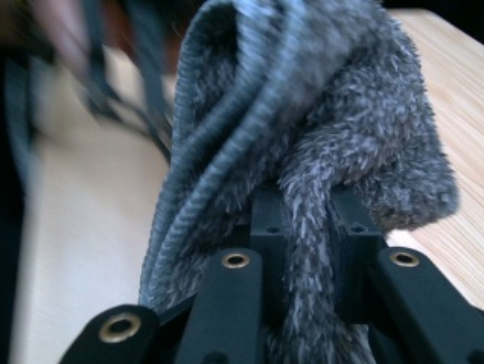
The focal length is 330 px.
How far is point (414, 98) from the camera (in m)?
0.097
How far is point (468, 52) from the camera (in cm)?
49.0
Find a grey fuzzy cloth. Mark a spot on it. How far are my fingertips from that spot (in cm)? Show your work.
Where the fingertips would meet: pixel (299, 201), depth ≈ 11.2 cm
Grey fuzzy cloth: pixel (309, 98), depth ≈ 8.5 cm
Ahead = object depth - fingertip depth = 8.5 - 11.2 = -2.7 cm
Right of the fingertips ≈ 0.0 cm
Down from the fingertips ≈ -2.8 cm
Total distance = sqrt(ahead^2 + right^2 + down^2) = sqrt((-2.7)^2 + 0.0^2 + (-2.8)^2) = 3.9 cm
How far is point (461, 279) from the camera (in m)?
0.228
